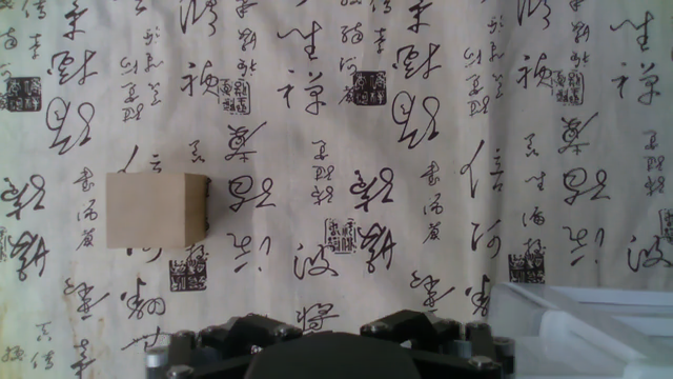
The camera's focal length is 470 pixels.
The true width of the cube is 0.075 meters.
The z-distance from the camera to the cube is 0.361 meters.
